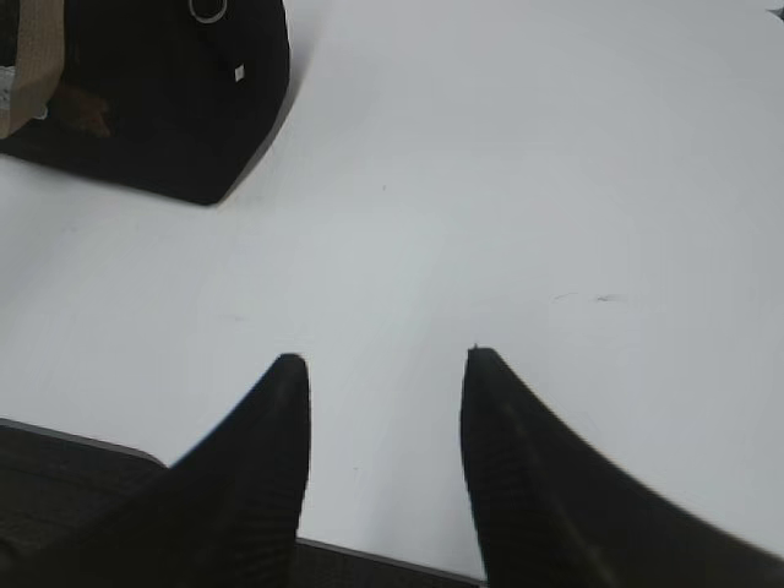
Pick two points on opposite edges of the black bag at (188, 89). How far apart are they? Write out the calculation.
Actual span: about 14.9 cm
Opposite edges: (66, 59), (278, 111)
Span in pixels = sqrt((278 - 66)^2 + (111 - 59)^2) = 218 px
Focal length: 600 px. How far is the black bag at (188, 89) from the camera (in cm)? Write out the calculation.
Depth = focal length * actual span / span in pixels = 600 * 14.9 / 218 = 41.0 cm
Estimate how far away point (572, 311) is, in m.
0.38
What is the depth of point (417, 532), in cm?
30.8
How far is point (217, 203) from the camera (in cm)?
42.9
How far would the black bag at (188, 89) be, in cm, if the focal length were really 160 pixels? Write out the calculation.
Depth = focal length * actual span / span in pixels = 160 * 14.9 / 218 = 10.9 cm
